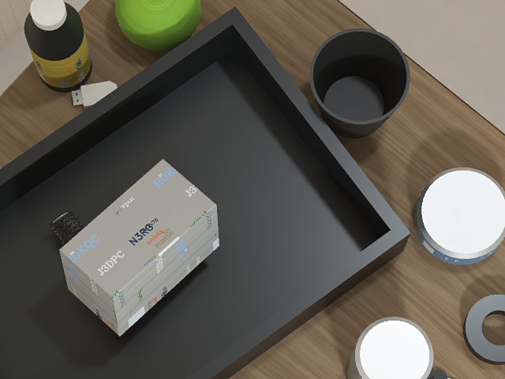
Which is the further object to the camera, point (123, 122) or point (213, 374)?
point (123, 122)

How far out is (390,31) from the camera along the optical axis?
8.964 feet

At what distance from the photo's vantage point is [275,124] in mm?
1720

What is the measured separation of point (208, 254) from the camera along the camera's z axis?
5.392 feet

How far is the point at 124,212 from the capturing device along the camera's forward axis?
1.579 meters

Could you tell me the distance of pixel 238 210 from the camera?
1.700m

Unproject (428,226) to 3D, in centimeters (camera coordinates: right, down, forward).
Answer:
(15.8, 3.3, 166.4)

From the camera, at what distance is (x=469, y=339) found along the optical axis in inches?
65.18

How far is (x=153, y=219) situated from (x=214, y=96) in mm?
193

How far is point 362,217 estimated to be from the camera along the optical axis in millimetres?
1695

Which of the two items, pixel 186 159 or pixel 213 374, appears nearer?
pixel 213 374

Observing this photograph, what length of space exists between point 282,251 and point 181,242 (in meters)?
0.144

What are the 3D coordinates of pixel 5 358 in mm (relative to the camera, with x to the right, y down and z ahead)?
(-222, 151, 1665)

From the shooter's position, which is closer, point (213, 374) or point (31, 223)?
point (213, 374)

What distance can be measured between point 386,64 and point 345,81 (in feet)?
0.200

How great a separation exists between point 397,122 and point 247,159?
5.68 inches

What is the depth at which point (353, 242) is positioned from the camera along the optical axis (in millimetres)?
1693
